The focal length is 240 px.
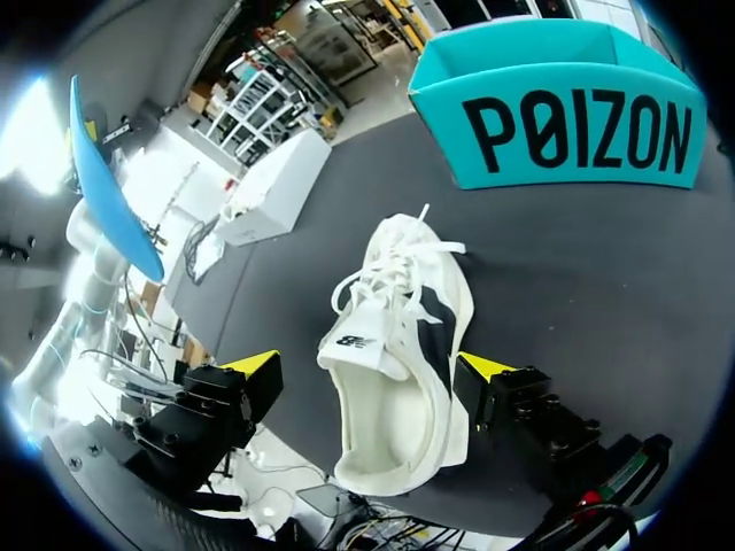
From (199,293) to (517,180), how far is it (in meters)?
1.121

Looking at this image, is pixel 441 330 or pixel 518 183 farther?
pixel 518 183

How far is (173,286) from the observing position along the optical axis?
5.106 ft

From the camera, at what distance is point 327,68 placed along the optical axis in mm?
4011

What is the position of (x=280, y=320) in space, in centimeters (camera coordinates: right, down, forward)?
(-16.0, 9.1, 41.6)

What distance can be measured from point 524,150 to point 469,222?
0.378 ft

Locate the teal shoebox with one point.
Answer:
(563, 103)

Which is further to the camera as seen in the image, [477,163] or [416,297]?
[477,163]

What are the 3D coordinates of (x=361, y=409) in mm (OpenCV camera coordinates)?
(-6, 107, 167)

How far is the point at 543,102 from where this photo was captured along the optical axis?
0.472 feet

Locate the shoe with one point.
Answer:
(402, 333)

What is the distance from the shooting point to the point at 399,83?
267.1 cm

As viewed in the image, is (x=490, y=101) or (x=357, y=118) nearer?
(x=490, y=101)

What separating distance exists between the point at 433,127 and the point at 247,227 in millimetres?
531

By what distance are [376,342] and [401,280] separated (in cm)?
8.0

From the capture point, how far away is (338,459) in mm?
234

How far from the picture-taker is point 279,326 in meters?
0.411

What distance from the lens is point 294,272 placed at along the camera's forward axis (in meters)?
0.455

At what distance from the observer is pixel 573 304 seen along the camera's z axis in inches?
6.67
